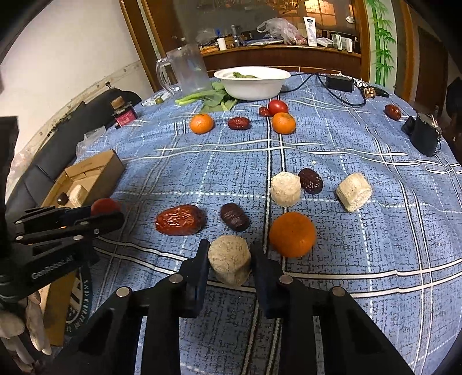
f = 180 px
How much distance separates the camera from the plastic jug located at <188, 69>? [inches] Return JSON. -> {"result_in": 12.8}
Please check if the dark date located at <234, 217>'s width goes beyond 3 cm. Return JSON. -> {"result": false}
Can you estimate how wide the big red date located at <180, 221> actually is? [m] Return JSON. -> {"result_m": 0.026}
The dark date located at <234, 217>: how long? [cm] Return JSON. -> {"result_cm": 2.7}
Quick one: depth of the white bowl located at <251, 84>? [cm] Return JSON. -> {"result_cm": 25.6}
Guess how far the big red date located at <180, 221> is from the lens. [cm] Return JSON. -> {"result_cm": 14.1}
